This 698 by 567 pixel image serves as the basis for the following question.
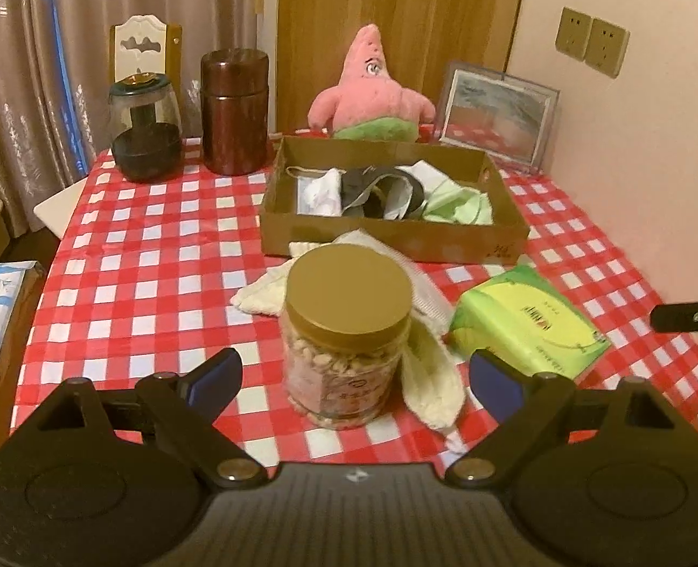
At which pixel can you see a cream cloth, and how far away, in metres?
[429,379], 0.354 metres

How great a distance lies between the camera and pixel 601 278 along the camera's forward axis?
1.654 feet

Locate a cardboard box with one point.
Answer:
(394, 244)

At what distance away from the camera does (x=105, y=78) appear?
120.9 centimetres

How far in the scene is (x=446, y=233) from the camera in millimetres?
469

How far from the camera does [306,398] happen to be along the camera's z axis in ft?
1.06

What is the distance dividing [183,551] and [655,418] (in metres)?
0.10

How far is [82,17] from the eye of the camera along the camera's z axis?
1.00m

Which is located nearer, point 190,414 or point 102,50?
point 190,414

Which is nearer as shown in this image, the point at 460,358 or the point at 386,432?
the point at 386,432

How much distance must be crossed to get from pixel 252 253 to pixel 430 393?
28.2 centimetres

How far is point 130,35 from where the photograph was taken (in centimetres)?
93.0

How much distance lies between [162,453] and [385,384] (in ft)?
0.89

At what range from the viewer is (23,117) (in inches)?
45.75

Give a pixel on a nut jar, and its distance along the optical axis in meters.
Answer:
[348,336], 0.259 meters

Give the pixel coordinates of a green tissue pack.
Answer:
[529,325]

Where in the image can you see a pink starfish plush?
(372, 88)

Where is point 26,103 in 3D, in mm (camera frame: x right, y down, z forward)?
(-1340, -708, 1125)

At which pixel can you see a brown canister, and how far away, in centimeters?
[235, 112], 55.2 centimeters

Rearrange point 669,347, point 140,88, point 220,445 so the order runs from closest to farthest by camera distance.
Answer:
point 220,445, point 669,347, point 140,88

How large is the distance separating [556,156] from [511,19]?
1.051 ft

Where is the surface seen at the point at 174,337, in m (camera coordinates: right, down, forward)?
(-0.183, 0.058, 0.393)

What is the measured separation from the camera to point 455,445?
33.3cm
